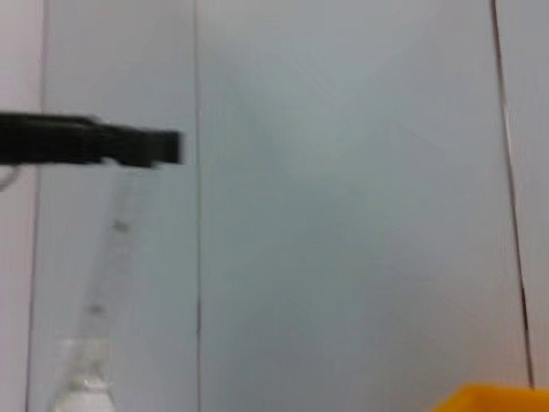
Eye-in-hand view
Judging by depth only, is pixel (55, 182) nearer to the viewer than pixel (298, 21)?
Nope.
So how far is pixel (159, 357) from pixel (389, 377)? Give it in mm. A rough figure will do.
332
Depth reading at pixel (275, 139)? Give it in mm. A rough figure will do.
665
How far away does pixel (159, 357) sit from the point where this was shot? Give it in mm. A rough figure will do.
727
